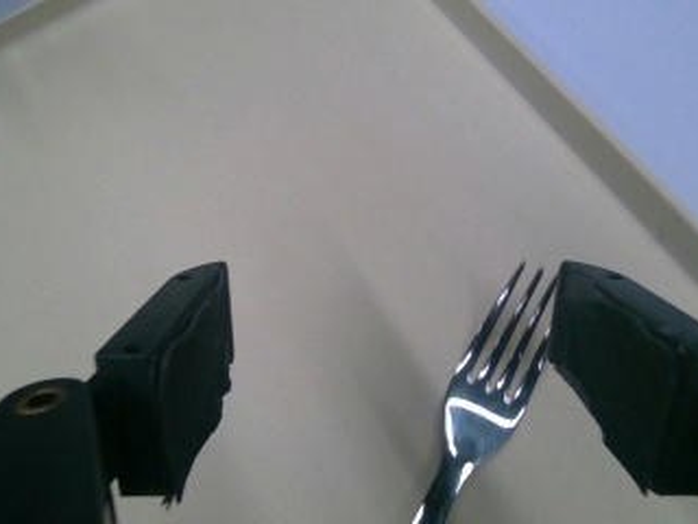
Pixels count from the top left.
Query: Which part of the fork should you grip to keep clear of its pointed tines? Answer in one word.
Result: Handle
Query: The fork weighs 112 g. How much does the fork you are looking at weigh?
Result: The fork weighs 112 g.
Query: Are the camera and the point at (57, 330) separated by more than 30 cm? Reply YES or NO.
Result: NO
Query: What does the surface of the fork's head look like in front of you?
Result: It is smooth and shiny, with bright reflections on the metal.
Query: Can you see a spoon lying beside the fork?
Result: No, there is no spoon in view.
Query: Of the point at (609, 60) and the silver fork at (491, 361), which lies nearer to the camera?
Result: The silver fork at (491, 361)
Query: What's the z-distance of the beige plastic tray at (105, 143) from the camera in cm?
Result: 22.1 cm
